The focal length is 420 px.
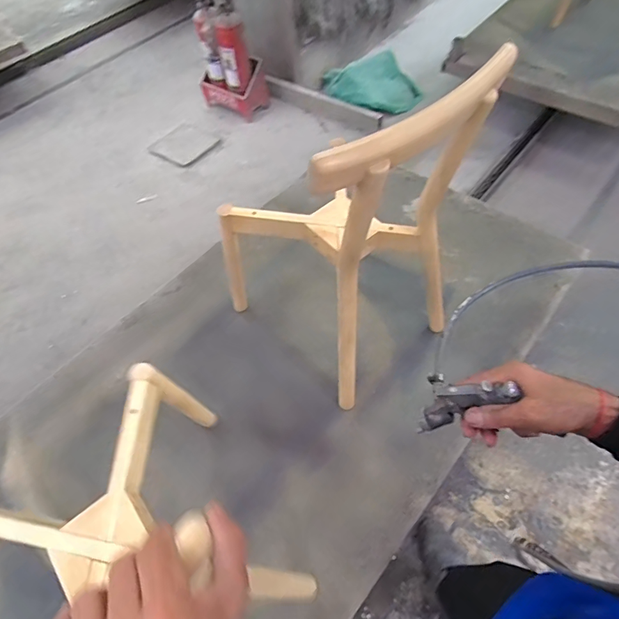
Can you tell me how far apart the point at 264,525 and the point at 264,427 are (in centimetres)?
23.9

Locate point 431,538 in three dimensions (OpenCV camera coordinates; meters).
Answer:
(0.369, 0.689, 1.265)

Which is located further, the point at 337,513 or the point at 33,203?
the point at 33,203

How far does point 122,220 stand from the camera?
87.78 inches

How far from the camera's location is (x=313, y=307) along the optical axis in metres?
1.30

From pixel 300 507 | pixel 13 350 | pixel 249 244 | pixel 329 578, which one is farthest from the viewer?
pixel 13 350

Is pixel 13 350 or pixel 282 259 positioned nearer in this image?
pixel 282 259

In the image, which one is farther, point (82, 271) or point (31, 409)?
point (82, 271)

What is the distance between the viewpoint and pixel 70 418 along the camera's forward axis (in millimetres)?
1191

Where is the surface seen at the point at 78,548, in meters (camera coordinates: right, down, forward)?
(-0.344, 0.356, 0.625)

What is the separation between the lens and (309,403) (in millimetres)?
1148

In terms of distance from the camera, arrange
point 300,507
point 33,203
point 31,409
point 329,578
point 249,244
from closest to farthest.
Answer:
point 329,578 < point 300,507 < point 31,409 < point 249,244 < point 33,203

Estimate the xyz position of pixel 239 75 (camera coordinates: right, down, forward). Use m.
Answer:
(-0.418, -1.398, 2.503)

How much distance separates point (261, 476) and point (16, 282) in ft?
5.75

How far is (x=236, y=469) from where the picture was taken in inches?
41.81

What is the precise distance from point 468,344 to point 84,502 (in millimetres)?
1057

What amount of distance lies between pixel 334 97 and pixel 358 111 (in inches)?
8.15

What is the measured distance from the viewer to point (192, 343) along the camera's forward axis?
1318mm

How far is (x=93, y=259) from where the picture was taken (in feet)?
6.94

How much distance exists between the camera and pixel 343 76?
8.322 ft

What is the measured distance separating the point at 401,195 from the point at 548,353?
786mm

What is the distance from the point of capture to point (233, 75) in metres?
2.52

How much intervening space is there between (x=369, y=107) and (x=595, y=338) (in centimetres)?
184.7
